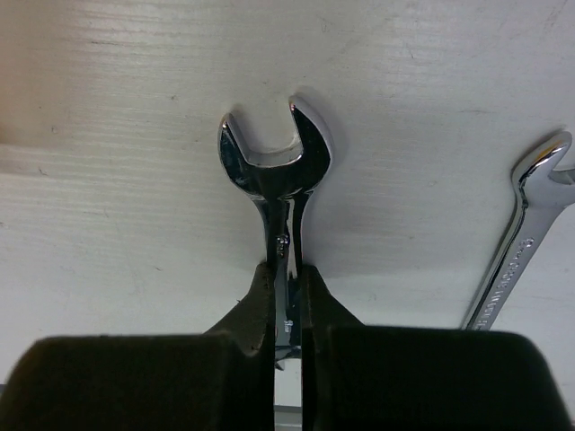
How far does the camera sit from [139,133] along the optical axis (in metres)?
0.101

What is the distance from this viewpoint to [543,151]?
9.7cm

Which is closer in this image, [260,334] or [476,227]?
[260,334]

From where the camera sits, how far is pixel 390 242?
5.13 inches

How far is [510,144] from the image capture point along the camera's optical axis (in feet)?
0.321

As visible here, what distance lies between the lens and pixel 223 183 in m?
0.114

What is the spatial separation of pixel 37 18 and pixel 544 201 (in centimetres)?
14.6

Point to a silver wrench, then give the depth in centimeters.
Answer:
(277,182), 10.7 centimeters

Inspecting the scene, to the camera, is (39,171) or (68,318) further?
(68,318)

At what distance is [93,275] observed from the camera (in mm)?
156

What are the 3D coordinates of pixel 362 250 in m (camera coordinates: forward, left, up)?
(0.135, -0.027, -0.013)

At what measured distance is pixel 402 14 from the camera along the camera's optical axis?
0.249 feet

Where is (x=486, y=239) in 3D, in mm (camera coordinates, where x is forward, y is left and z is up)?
(127, -70, -8)

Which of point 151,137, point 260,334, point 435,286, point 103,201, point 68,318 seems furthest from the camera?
point 68,318

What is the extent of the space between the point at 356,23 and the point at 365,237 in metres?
0.073

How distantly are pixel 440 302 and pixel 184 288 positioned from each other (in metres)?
0.116

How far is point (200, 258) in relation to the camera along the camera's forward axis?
0.143 meters
